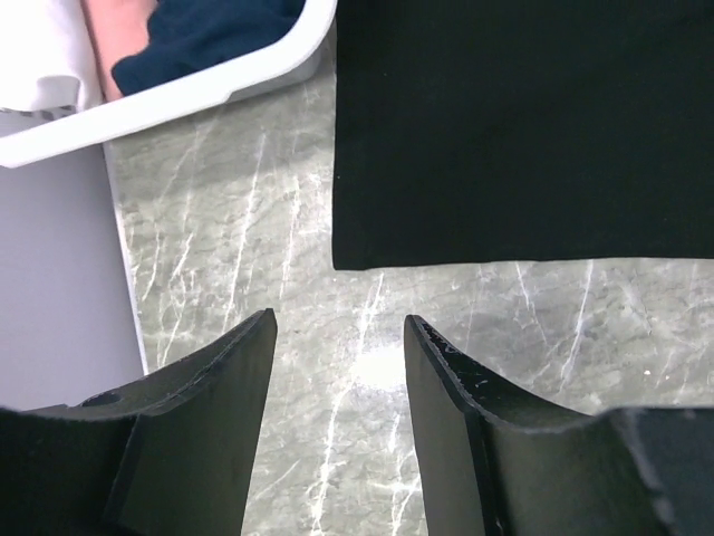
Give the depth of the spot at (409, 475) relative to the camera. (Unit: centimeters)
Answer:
30.4
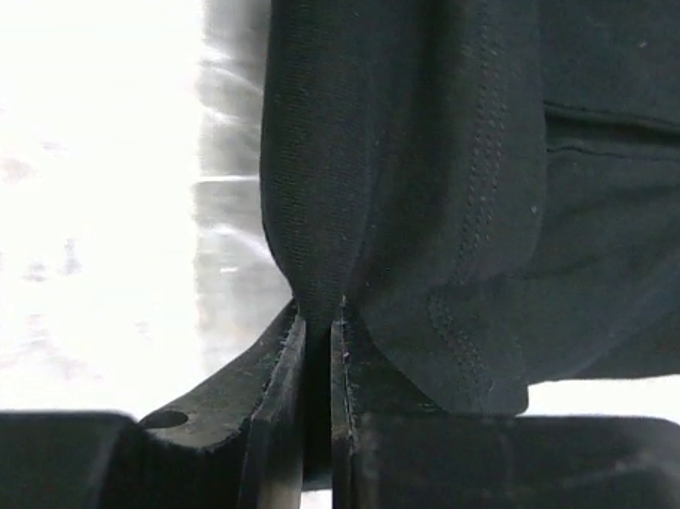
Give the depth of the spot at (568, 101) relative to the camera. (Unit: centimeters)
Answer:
21.3
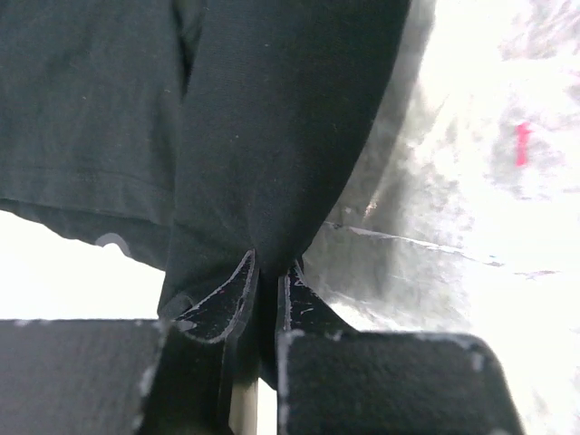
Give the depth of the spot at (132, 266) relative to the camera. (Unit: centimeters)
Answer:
22.1
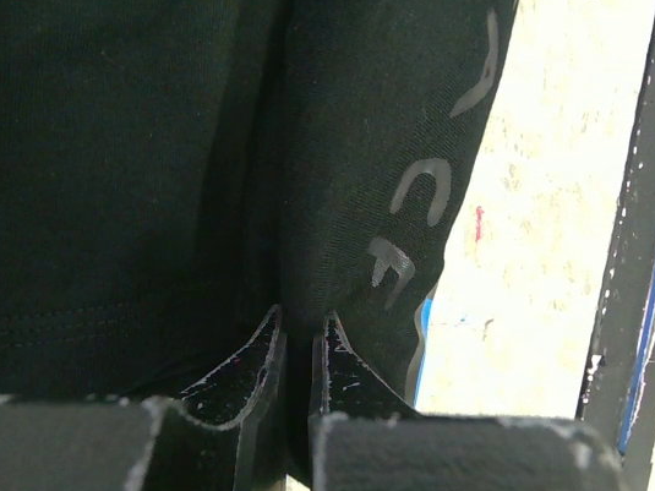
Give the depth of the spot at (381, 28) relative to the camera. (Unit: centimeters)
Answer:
13.7
